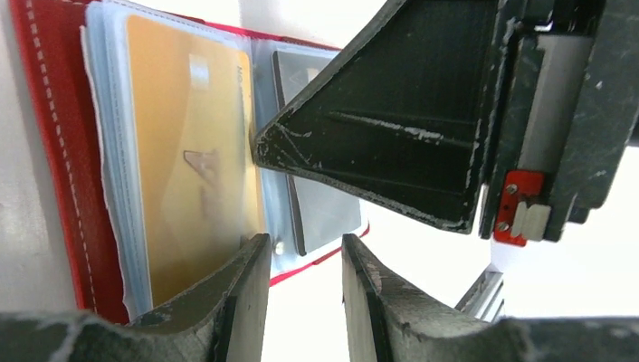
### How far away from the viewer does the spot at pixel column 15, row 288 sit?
About 89 millimetres

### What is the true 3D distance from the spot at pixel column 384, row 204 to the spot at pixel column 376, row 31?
About 50 millimetres

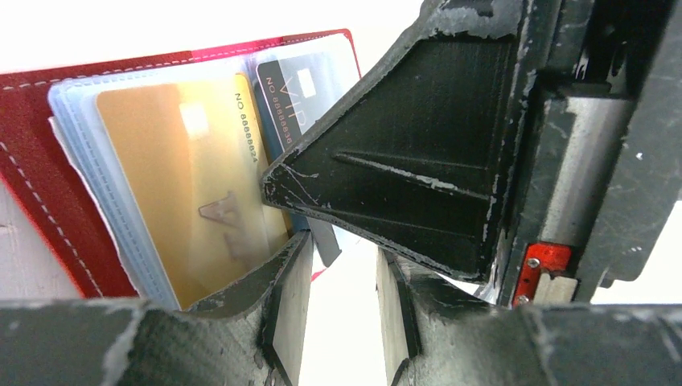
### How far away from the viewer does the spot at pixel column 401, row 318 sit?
About 77 millimetres

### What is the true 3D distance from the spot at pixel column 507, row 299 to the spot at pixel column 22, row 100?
About 116 millimetres

